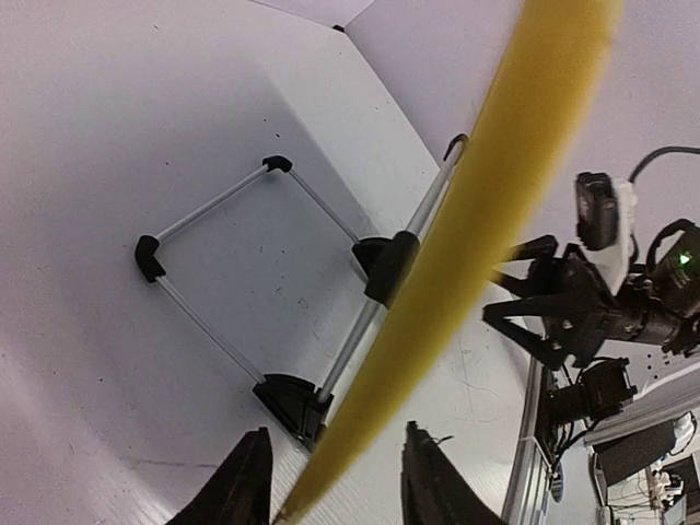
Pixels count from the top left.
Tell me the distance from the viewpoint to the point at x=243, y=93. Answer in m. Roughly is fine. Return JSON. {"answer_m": 0.32}
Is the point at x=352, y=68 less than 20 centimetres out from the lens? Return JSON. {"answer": false}
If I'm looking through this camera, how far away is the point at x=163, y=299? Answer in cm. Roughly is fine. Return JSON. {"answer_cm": 18}
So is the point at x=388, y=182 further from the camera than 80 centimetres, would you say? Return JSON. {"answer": false}
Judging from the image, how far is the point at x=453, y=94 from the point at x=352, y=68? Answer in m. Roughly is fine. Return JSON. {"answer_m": 0.20}
